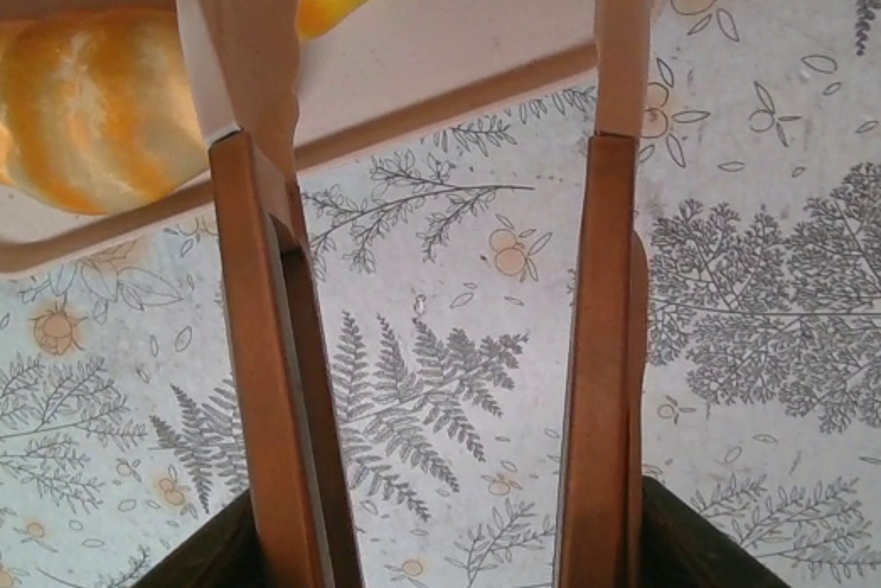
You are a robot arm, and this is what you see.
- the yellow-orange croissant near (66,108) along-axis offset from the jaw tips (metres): 0.114
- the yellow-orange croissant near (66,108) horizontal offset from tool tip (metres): left: 0.106
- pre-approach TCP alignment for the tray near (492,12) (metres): right: 0.014, up: 0.059
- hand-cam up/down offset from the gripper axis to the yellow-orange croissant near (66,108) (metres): up: 0.036
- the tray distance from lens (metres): 0.190
